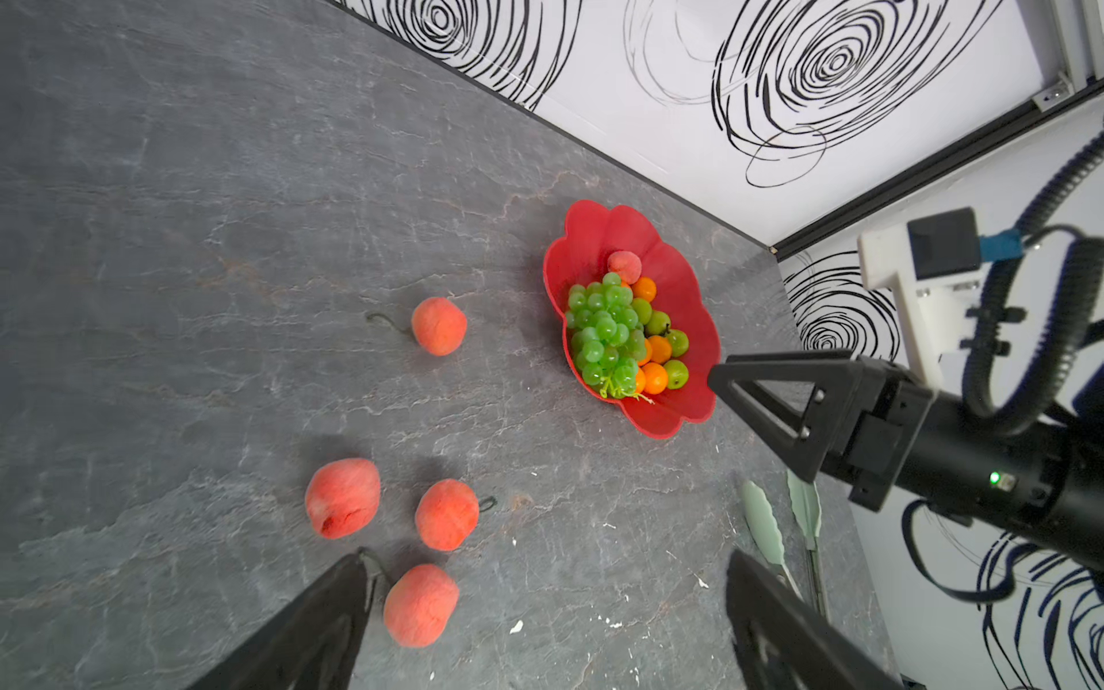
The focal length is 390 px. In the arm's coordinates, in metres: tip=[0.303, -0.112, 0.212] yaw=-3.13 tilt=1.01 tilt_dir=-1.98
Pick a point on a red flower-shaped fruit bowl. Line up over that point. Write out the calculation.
Red flower-shaped fruit bowl: at (604, 231)
Where the gripper would land: (370, 552)
Offset right in the image ~ 0.194 m
Offset up in the image ~ 0.308 m
Image right, in the arm's axes = (cos(yaw), sin(yaw)) = (cos(-3.13), sin(-3.13)) = (-1.000, -0.012)
Image up, in the arm's axes = (-sin(yaw), cos(yaw)) = (0.012, -1.000)
Move = offset right * image right + offset up * image up = 0.194 * (-1.000, -0.012) + 0.308 * (0.012, -1.000) = (-0.190, -0.310) m
Target = tip + move = (0.303, -0.112) + (-0.190, -0.310) = (0.113, -0.422) m
Distance to move = sqrt((-0.190)**2 + (-0.310)**2) = 0.364 m
Lined up before moving (within 0.02 m)? 0.364 >= 0.02, so no
